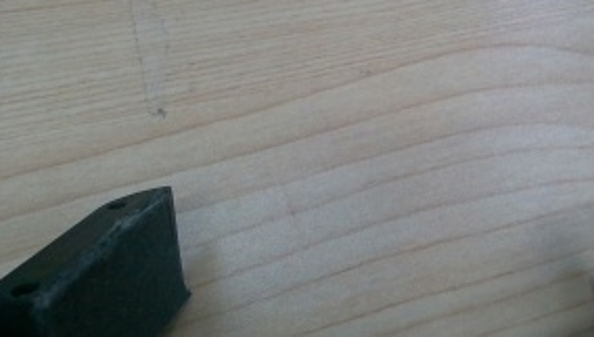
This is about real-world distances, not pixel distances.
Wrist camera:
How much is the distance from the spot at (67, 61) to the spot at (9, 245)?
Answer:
5.3 cm
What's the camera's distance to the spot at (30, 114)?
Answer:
12.8 cm
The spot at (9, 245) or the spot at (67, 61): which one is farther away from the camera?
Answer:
the spot at (67, 61)
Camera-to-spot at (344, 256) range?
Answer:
10.1 cm
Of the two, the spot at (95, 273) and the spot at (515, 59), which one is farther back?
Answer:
the spot at (515, 59)
